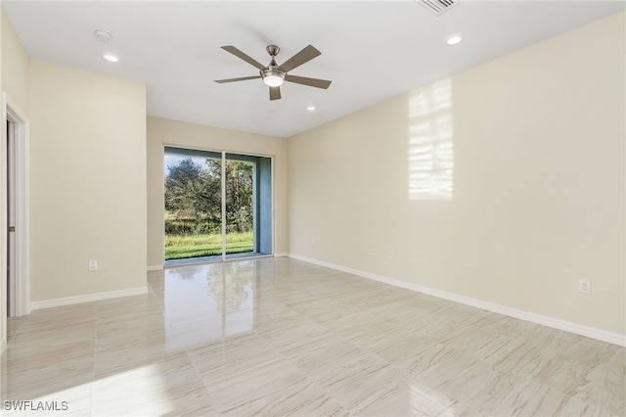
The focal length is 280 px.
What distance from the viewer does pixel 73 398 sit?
1721 mm

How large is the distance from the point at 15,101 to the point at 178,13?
71.1 inches

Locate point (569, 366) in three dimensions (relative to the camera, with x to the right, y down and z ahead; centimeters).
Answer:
(187, 115, 207)

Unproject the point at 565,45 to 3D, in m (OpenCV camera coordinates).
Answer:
(2.37, -1.53, 2.67)

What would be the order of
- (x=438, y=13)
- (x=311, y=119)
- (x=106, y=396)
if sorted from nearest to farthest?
(x=106, y=396), (x=438, y=13), (x=311, y=119)

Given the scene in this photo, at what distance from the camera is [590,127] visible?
254 centimetres

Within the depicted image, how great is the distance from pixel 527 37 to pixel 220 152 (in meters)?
5.22

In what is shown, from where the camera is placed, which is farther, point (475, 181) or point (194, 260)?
point (194, 260)

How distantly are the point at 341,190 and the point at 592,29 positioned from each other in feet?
11.8

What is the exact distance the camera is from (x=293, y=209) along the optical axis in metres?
6.60

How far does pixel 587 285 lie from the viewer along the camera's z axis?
2555 millimetres

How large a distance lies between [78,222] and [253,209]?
3563mm

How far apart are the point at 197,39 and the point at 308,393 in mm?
3173

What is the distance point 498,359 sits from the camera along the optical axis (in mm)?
2170

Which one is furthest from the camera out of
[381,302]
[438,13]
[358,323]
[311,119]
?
[311,119]

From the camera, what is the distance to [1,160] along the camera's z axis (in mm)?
2256

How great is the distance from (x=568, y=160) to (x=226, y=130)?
553cm

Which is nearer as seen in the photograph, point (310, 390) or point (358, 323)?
point (310, 390)

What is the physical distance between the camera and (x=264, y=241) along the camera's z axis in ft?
22.4

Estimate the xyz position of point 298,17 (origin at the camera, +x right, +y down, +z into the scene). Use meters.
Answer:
(-0.12, -1.64, 2.44)

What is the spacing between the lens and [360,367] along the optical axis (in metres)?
2.06

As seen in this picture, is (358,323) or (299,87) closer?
(358,323)

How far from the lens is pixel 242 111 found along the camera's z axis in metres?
4.90
